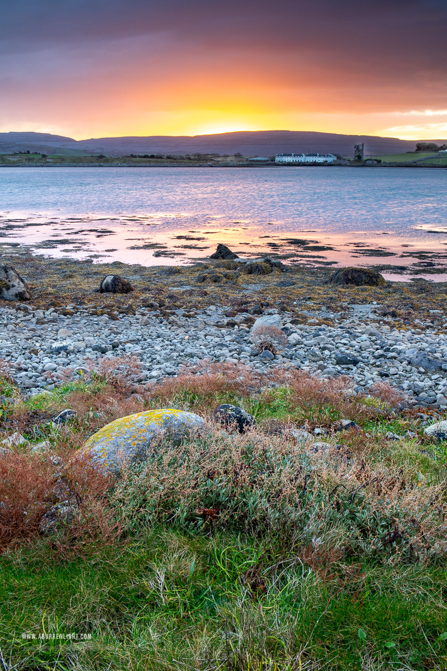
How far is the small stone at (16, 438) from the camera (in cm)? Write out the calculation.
Edges: (1, 444), (27, 440)
Physical size: about 28.4 cm
Apparent size = sqrt((27 - 1)^2 + (444 - 440)^2) = 26 px
Focal length: about 410 px
Depth = focal length * physical size / apparent size = 410 * 28.4 / 26 = 447.8 cm
